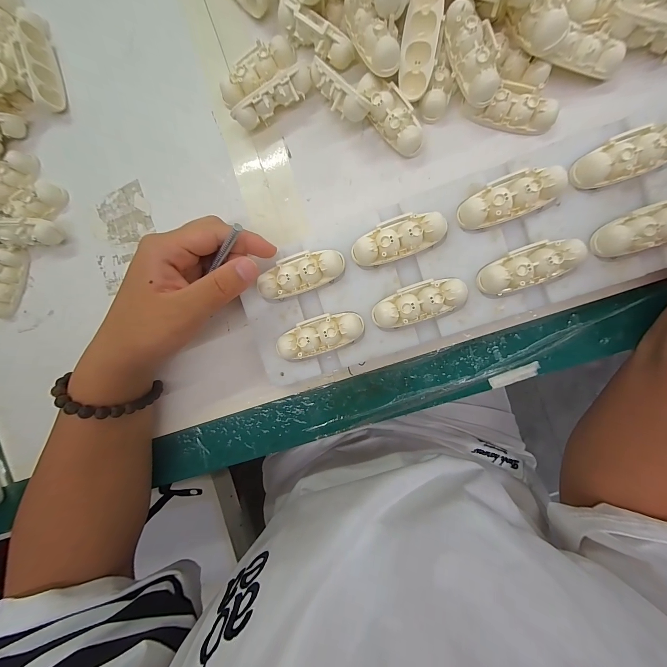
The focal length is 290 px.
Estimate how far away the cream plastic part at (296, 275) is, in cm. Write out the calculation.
Opposite edges: (257, 288), (343, 257)
True size ~ 6.5 cm
Apparent size = sqrt((343 - 257)**2 + (288 - 257)**2) = 91 px
Depth = focal length * true size / apparent size = 290 * 6.5 / 91 = 20.7 cm
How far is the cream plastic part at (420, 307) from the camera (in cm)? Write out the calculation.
Opposite edges: (371, 318), (467, 286)
True size ~ 6.9 cm
Apparent size = sqrt((467 - 371)**2 + (318 - 286)**2) = 101 px
Depth = focal length * true size / apparent size = 290 * 6.9 / 101 = 19.8 cm
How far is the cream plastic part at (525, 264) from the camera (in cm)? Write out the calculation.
Opposite edges: (476, 284), (586, 246)
True size ~ 7.6 cm
Apparent size = sqrt((586 - 476)**2 + (284 - 246)**2) = 116 px
Depth = focal length * true size / apparent size = 290 * 7.6 / 116 = 19.0 cm
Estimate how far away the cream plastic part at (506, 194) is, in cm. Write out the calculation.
Opposite edges: (456, 217), (567, 175)
True size ~ 7.6 cm
Apparent size = sqrt((567 - 456)**2 + (217 - 175)**2) = 119 px
Depth = focal length * true size / apparent size = 290 * 7.6 / 119 = 18.5 cm
